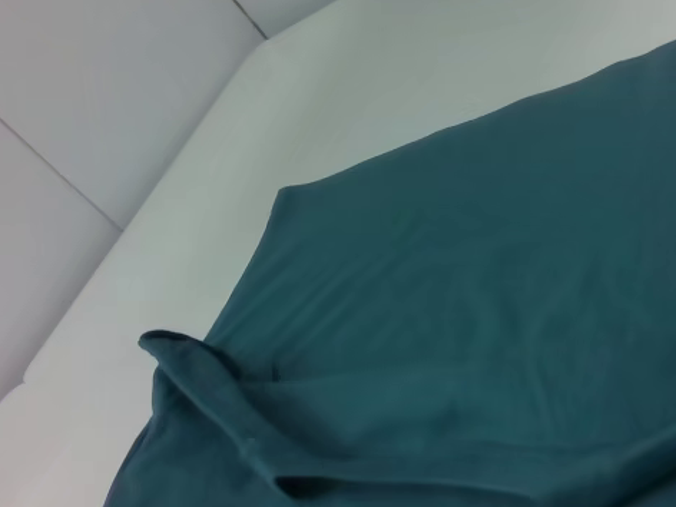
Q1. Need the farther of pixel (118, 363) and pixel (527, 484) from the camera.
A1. Comparing how far pixel (118, 363) and pixel (527, 484) are from the camera, the farther is pixel (118, 363).

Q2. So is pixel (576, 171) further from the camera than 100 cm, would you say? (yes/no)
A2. No.

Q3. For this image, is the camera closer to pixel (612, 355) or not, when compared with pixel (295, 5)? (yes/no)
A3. Yes.

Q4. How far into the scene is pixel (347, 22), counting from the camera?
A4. The camera depth at pixel (347, 22) is 101.0 cm.

